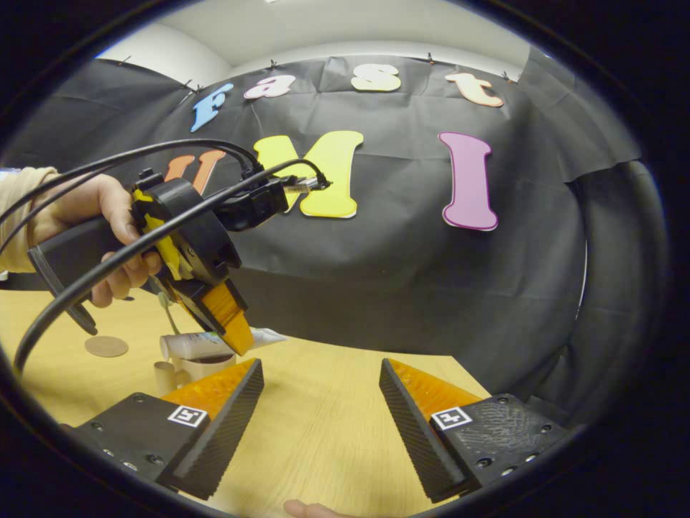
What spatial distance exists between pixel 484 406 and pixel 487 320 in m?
0.53

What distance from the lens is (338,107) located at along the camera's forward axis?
1.984 feet

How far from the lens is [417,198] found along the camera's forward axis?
0.52m

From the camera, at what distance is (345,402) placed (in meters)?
0.28

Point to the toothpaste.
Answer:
(198,344)

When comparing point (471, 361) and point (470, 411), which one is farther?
point (471, 361)

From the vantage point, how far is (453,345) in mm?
506

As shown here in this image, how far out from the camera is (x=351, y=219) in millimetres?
553

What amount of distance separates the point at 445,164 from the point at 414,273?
328mm

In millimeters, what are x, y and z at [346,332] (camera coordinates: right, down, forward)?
(5, 210, 559)

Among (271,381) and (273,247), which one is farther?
(273,247)

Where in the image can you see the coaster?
(106, 346)

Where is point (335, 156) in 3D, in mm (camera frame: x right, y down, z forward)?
(-21, -320, 576)

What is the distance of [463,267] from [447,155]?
1.084 feet

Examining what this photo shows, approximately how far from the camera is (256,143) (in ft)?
2.08

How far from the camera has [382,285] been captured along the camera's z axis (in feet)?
1.76

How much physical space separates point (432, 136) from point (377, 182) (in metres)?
0.24

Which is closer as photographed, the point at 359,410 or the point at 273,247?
the point at 359,410

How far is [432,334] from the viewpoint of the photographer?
519 mm
